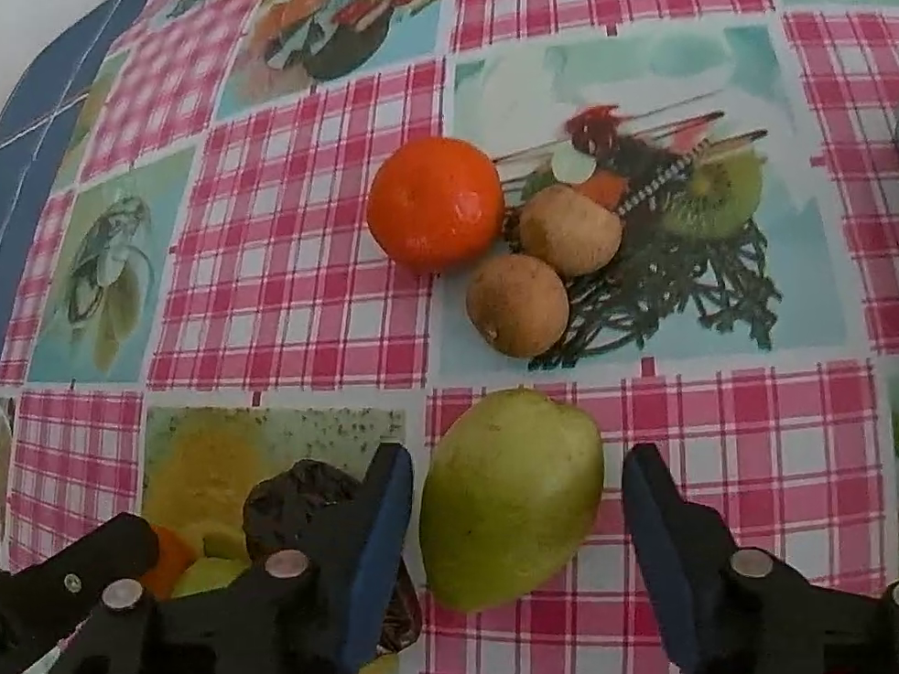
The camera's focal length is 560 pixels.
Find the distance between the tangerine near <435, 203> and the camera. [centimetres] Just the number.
14.3
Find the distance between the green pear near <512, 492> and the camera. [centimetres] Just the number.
10.4
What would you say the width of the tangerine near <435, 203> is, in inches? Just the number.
1.5
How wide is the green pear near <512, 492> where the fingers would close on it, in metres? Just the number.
0.035
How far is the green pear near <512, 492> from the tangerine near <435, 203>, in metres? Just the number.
0.076
